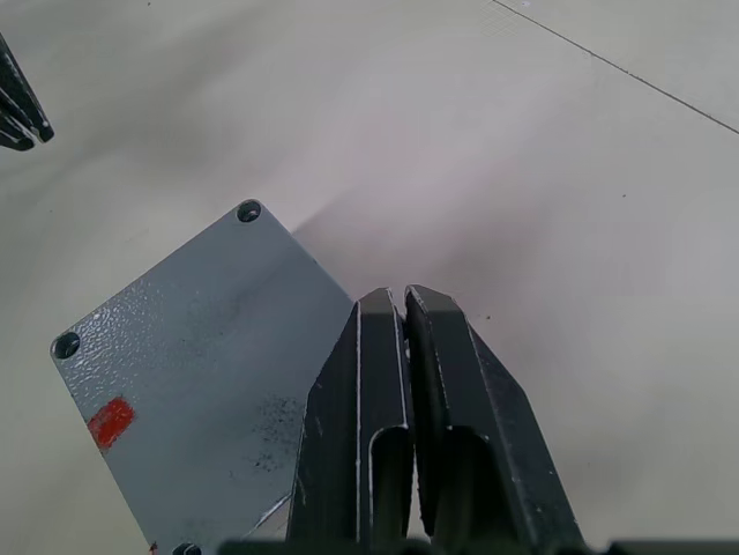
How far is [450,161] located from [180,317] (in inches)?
5.01

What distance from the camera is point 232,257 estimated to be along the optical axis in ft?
0.44

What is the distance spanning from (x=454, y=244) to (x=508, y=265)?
2.2cm

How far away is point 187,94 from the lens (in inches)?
9.58

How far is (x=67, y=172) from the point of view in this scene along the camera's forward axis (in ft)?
0.74

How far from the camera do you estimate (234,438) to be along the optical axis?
109mm

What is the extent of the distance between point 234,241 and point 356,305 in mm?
60

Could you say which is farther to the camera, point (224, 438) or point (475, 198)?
point (475, 198)

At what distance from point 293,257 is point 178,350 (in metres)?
0.04

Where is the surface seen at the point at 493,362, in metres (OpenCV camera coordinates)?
(0.019, 0.014, 0.071)

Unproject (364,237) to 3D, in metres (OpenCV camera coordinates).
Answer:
(-0.002, -0.015, 0.185)

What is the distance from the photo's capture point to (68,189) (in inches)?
8.72

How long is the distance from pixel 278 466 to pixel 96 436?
51 mm

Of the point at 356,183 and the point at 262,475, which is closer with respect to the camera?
the point at 262,475

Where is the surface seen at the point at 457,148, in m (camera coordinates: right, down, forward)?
(0.039, -0.055, 0.198)

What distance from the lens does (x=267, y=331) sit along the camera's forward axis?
0.12m

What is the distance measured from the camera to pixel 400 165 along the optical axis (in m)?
0.20

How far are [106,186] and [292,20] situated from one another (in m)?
0.14

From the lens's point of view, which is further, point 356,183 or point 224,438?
point 356,183

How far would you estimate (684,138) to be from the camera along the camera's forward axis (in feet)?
0.60

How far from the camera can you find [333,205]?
19.5 centimetres

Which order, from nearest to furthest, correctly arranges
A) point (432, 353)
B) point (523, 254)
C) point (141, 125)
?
point (432, 353) → point (523, 254) → point (141, 125)

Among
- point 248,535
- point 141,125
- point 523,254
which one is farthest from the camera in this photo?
point 141,125
